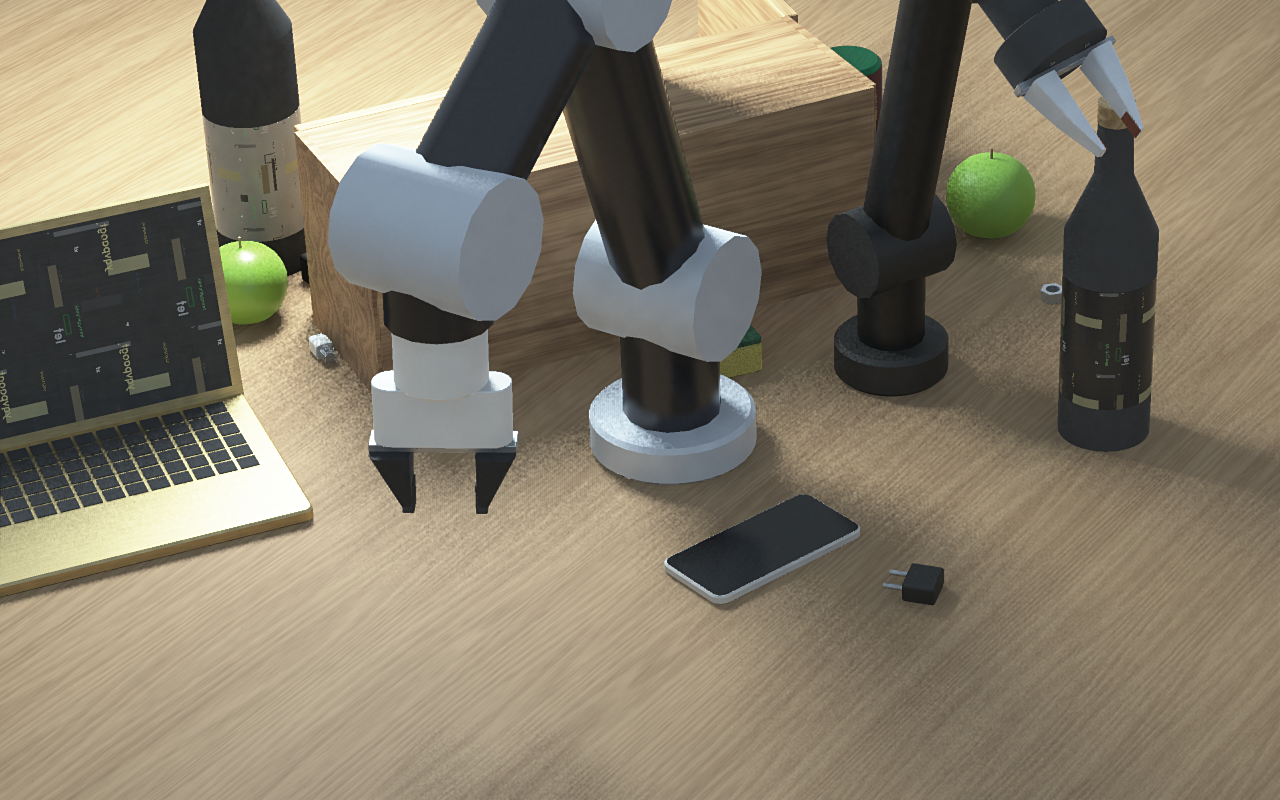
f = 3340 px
Guess how far the plug at (919, 583) is from the lens. Answer in cm. Round it.
=> 256 centimetres
Camera distance of the nut at (1051, 293), in cm? Round it.
=> 296 centimetres
Tell me how far into the scene the phone at (761, 548) sits, measured from the camera. Answer in cm. Round it.
=> 263 centimetres
At what distance from the camera does the laptop at (125, 395) appear, in cm? Round it.
=> 282 centimetres
